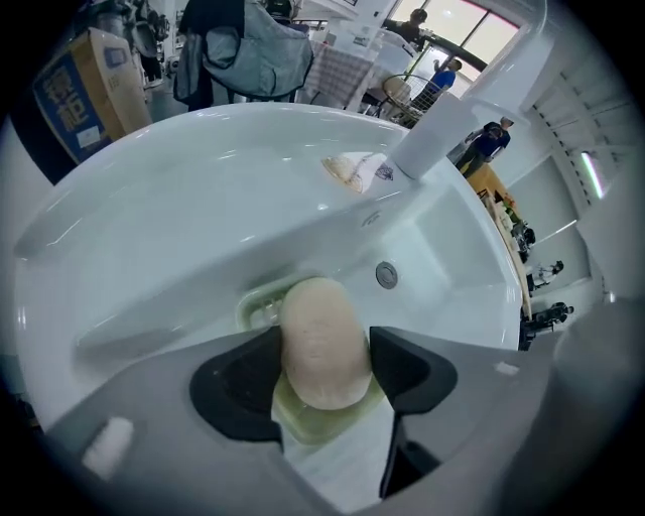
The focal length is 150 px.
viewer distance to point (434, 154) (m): 0.149
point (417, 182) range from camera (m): 0.192
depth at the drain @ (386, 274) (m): 0.318
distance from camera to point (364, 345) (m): 0.081
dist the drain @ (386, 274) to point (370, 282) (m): 0.047
